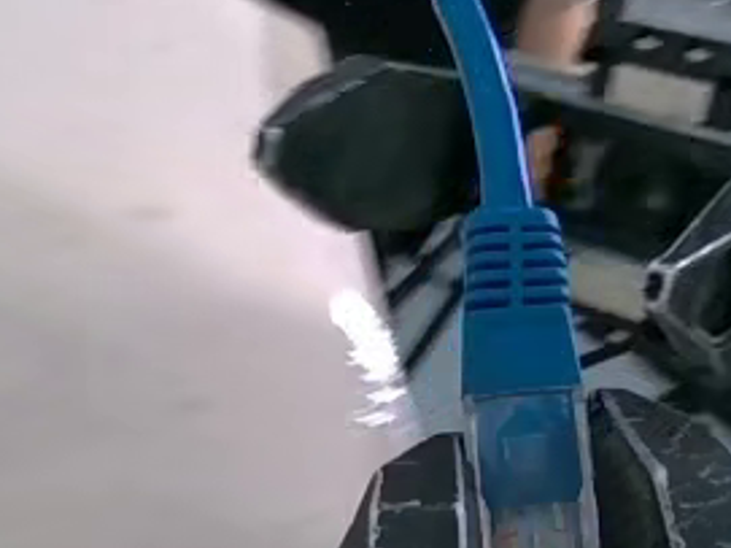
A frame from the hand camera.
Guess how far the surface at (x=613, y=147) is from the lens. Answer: Approx. 7.9 inches.
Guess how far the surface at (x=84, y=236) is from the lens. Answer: Approx. 14.6 inches.
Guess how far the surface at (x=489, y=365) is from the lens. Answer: Approx. 3.7 inches.
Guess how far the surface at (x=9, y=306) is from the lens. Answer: Approx. 12.5 inches.
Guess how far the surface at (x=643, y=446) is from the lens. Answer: Approx. 3.3 inches.
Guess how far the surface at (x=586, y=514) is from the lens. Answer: Approx. 3.4 inches.
